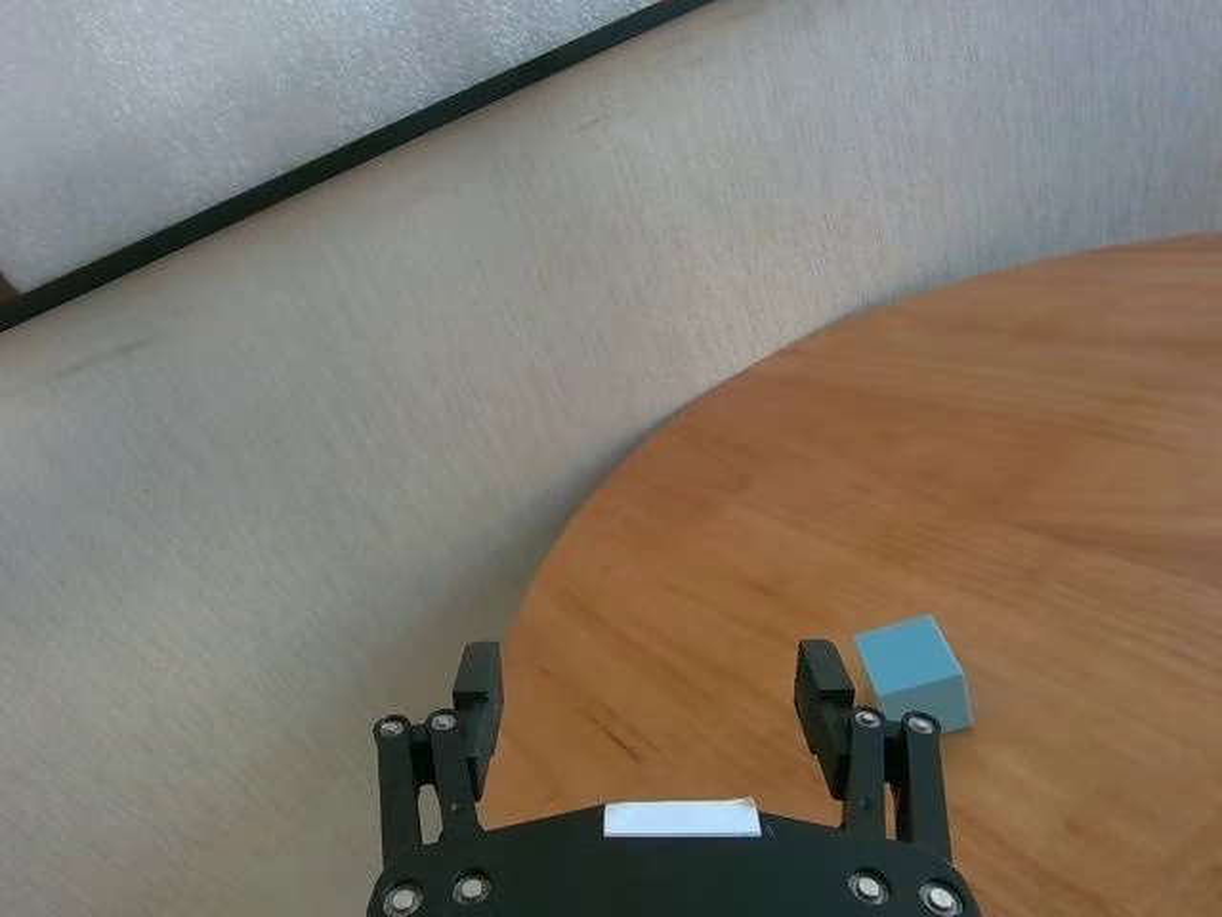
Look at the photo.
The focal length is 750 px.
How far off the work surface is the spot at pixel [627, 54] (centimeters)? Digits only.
23.0
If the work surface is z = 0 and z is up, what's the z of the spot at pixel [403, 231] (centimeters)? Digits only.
19.6
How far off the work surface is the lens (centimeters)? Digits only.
25.8
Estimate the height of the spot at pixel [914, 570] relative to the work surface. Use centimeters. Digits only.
0.0
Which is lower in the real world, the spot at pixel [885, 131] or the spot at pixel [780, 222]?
spot at pixel [780, 222]
